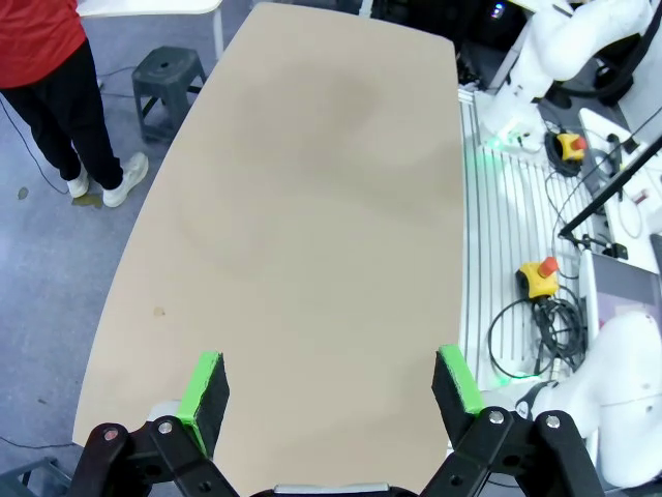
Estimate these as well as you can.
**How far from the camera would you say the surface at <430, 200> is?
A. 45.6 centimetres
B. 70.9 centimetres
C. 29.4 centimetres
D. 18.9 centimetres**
B.

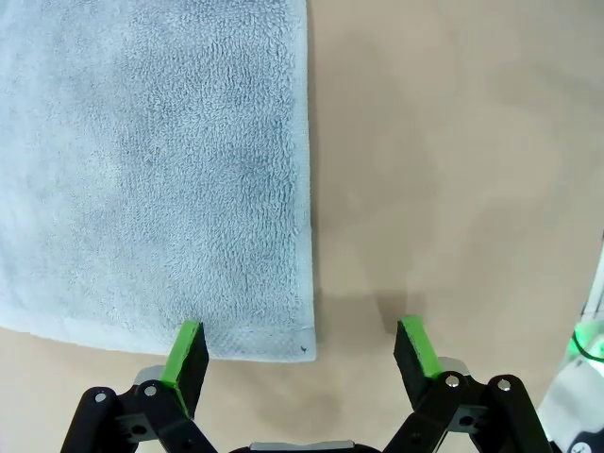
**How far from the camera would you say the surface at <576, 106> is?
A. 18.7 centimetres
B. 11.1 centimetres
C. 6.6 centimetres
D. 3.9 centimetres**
B.

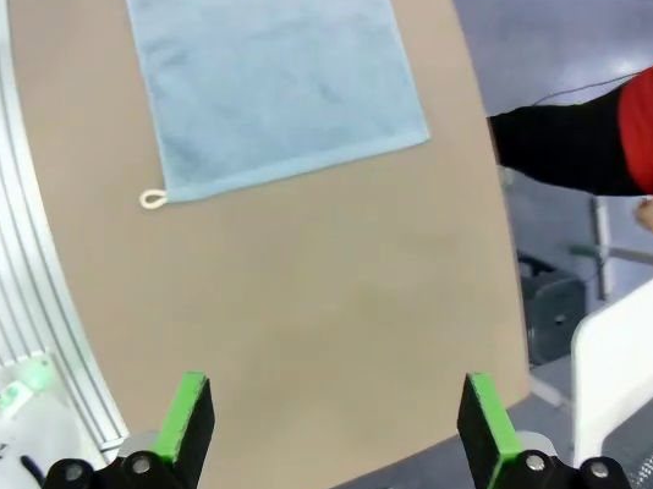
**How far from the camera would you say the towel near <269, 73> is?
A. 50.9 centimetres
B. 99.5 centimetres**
A.

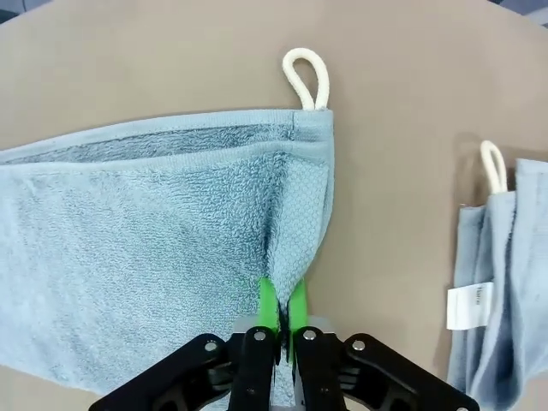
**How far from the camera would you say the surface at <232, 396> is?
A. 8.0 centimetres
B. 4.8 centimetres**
A.

